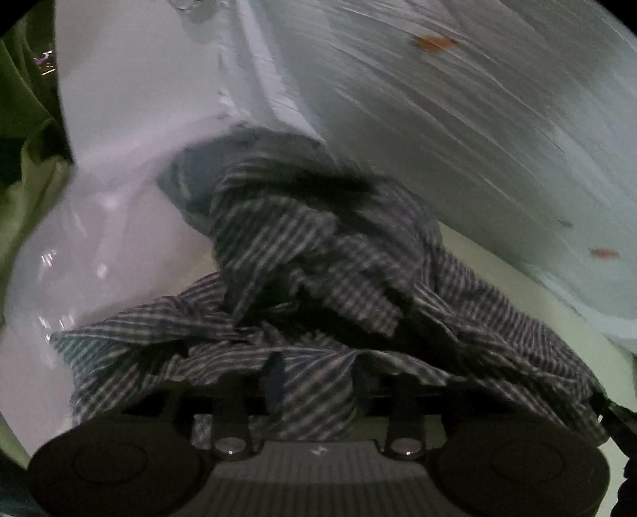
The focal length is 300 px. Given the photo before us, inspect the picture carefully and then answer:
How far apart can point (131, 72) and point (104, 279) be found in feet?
1.21

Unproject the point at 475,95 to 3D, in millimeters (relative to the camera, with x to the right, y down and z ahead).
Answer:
(223, -262, 320)

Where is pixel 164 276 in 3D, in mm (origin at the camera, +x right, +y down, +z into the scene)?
(-187, -3, 323)

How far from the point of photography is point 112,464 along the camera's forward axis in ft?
0.14

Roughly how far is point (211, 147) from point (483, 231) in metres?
0.51

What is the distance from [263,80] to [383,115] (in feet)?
0.89

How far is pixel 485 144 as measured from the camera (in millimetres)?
372

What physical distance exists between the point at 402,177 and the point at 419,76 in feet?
0.67

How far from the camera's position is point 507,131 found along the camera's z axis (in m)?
0.33

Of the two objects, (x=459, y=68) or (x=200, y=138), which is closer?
(x=459, y=68)

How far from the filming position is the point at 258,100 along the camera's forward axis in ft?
1.79

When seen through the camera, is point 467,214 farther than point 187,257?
Yes

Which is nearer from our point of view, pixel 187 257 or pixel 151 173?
pixel 187 257

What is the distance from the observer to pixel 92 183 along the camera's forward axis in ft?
1.17

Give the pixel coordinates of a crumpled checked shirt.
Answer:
(318, 259)

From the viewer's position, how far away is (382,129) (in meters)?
0.46

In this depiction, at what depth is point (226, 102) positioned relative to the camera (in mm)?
581

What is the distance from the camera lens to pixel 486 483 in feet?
0.13
